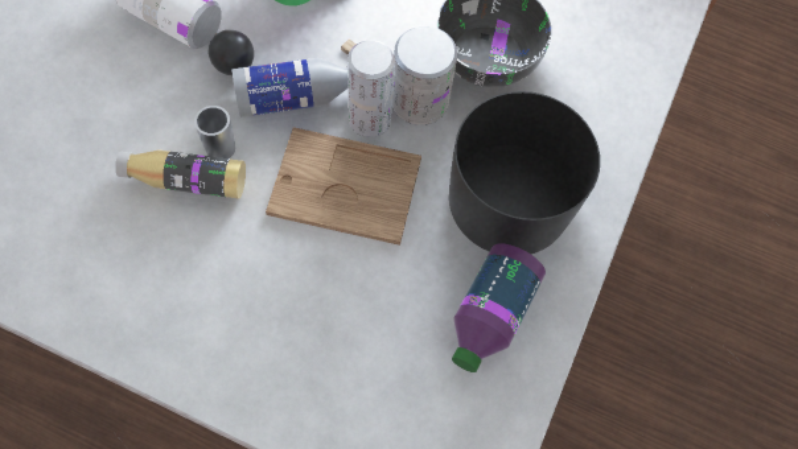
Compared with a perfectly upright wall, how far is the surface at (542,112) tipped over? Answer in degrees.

2

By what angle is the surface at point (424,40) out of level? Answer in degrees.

0

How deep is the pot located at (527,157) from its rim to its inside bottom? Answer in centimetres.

11.0

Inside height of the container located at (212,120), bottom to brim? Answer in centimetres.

5.9

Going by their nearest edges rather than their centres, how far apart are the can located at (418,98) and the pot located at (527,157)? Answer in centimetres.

5.8

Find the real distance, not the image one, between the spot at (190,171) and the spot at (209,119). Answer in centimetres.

7.2

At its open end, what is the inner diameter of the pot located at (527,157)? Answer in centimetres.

15.7

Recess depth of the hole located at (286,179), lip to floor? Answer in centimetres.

0.4

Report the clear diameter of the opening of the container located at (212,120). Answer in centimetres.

3.5

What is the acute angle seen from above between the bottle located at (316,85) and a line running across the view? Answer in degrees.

11

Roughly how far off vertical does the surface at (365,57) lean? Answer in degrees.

90

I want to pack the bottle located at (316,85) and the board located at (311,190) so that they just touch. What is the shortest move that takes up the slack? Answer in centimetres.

2.1

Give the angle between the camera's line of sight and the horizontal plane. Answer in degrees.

66

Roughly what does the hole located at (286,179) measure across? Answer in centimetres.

1.3

